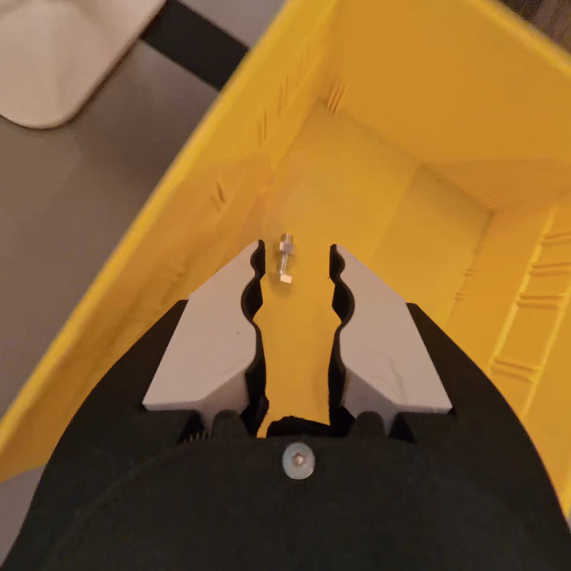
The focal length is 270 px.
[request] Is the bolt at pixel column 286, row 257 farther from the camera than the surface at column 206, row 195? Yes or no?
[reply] Yes
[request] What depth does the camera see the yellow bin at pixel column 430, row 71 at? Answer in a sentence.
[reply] The yellow bin at pixel column 430, row 71 has a depth from the camera of 16 cm.
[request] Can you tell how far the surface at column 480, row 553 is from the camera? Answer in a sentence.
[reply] From the viewpoint of this photo, the surface at column 480, row 553 is 4 cm away.
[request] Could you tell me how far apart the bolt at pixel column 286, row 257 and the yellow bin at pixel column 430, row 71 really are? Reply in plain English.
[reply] Straight-line distance, the bolt at pixel column 286, row 257 to the yellow bin at pixel column 430, row 71: 15 cm.
